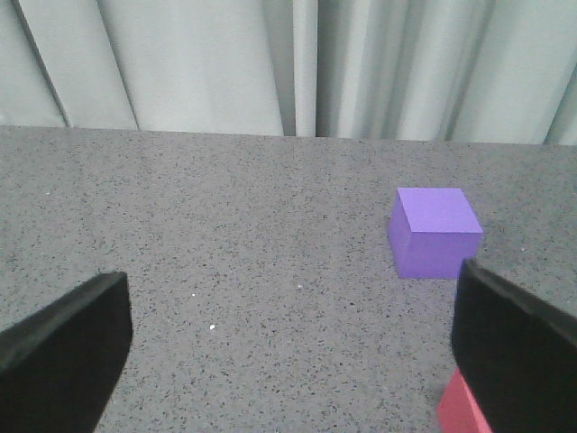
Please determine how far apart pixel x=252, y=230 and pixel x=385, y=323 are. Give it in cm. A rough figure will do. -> Just about 16 cm.
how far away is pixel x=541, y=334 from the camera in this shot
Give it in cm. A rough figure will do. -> Its depth is about 7 cm.
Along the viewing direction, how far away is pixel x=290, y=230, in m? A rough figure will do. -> 0.46 m.
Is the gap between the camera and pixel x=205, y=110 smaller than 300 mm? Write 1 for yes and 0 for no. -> 0
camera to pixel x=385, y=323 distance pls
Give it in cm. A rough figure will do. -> Somewhere near 37 cm.
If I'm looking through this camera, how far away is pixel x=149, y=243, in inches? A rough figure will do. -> Somewhere near 17 in.
